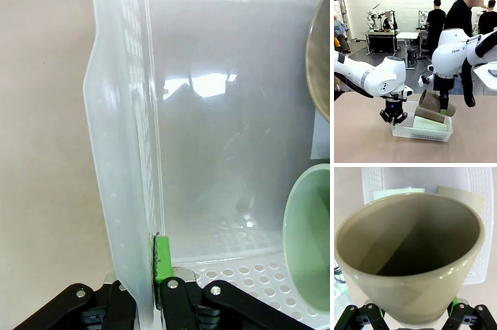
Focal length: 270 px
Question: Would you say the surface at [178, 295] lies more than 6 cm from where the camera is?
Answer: Yes.

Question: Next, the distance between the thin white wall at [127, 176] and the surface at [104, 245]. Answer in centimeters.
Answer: 14.0 cm.

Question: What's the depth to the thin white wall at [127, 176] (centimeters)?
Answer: 8.3 cm.

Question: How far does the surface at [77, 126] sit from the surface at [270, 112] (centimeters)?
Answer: 13.0 cm.

